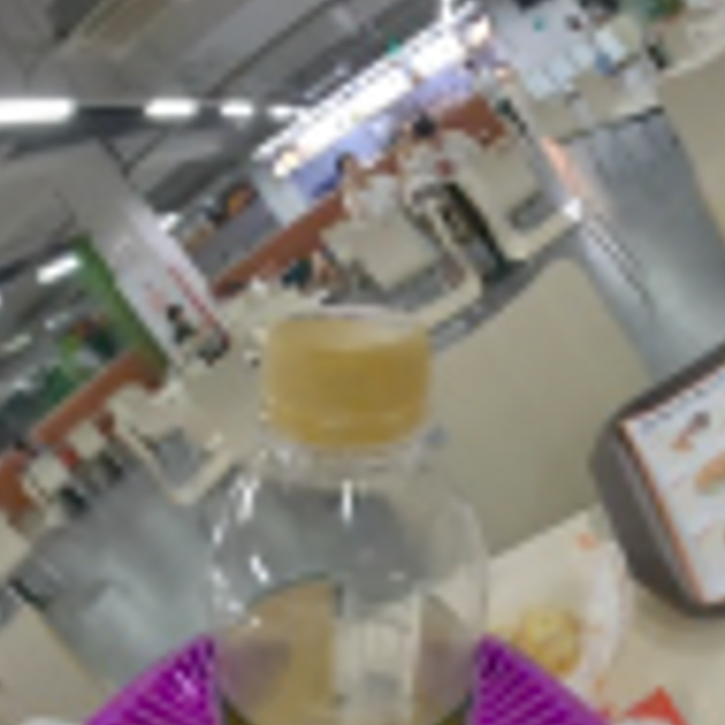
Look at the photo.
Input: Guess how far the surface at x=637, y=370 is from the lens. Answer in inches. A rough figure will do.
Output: About 29 in.
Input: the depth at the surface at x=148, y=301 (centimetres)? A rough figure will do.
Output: About 700 cm.
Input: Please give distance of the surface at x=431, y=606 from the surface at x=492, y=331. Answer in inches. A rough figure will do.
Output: About 28 in.
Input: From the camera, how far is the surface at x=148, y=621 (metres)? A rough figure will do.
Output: About 3.24 m.
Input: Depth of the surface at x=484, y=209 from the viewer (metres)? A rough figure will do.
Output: About 2.74 m.
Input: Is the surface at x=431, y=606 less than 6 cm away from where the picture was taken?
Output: No.
